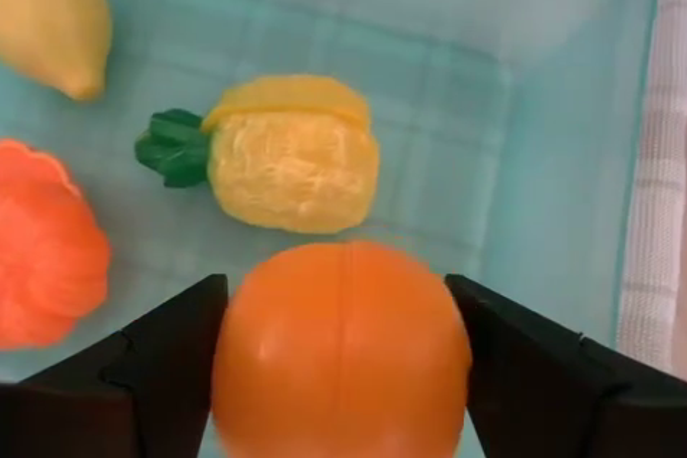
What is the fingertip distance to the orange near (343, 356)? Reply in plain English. Roughly 3.3 cm.
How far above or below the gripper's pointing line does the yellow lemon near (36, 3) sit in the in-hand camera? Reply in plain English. A correction of 6.8 cm up.
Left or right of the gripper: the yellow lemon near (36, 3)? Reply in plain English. Left, judging by the image.
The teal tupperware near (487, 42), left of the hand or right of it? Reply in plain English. That's right.
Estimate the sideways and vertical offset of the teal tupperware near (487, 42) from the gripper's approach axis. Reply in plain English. Move 6.7 cm right and 5.7 cm up.
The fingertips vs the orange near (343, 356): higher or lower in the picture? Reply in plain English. In the picture, the fingertips appear higher than the orange near (343, 356).
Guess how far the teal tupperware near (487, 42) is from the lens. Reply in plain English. 18.6 cm or so.
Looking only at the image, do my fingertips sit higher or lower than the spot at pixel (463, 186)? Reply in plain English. In the image, the fingertips appear lower than the spot at pixel (463, 186).
